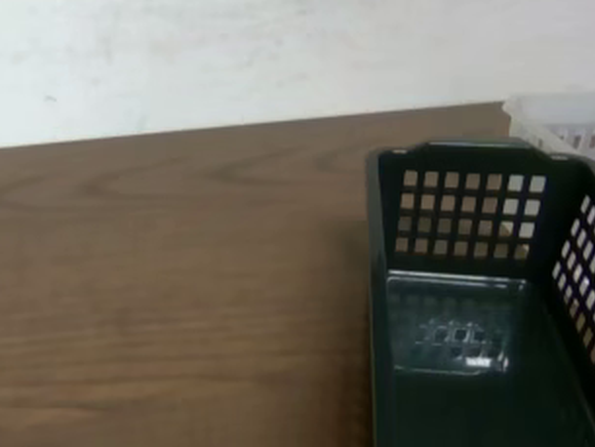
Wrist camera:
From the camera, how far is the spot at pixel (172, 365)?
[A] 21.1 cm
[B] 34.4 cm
B
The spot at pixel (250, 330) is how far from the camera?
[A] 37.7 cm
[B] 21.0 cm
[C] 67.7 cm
A
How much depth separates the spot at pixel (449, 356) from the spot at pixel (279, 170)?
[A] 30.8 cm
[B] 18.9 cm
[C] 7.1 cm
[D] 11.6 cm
B
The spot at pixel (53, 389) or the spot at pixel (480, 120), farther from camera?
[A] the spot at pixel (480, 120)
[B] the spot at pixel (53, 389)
A
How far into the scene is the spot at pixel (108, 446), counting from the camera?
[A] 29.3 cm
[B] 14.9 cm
A
